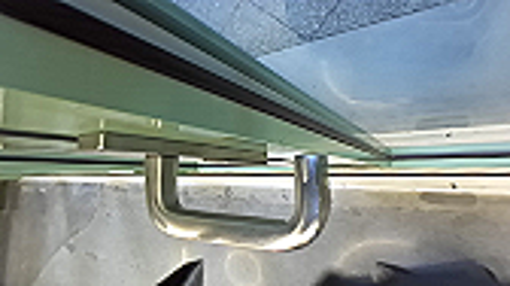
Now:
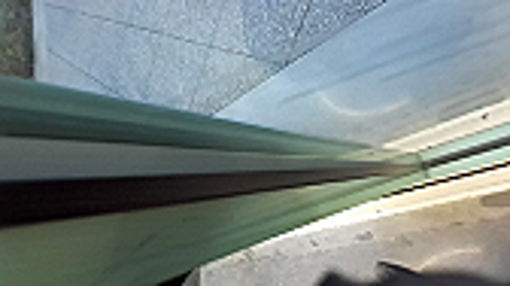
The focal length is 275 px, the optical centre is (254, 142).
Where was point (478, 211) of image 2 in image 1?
[415, 202]
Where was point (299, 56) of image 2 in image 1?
[322, 36]
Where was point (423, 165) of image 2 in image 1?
[389, 158]
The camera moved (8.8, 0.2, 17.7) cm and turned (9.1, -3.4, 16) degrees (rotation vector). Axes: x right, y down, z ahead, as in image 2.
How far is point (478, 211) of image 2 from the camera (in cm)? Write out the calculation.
In image 1: (415, 202)
Lens distortion: small
With the camera's turn undone = (415, 202) rotated by (-9.1, 3.4, -16) degrees = (462, 199)
Parallax in x = 462 - 478 = -16 px
Pixels from centre = 462 - 254 = 208 px
Depth = (focal length · move right - pixels from centre · move ahead) / parallax = (275 · 8.8 - 208 · 17.7) / (-16) = (2420 - 3681.6) / (-16) = -1261.6 / (-16) = 78.8 cm
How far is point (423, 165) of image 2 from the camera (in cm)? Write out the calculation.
In image 1: (389, 158)
Lens distortion: small
With the camera's turn undone = (389, 158) rotated by (-9.1, 3.4, -16) degrees = (417, 161)
Parallax in x = 417 - 423 = -6 px, too small to triangulate
Depth by eye ≈ 68.5 cm
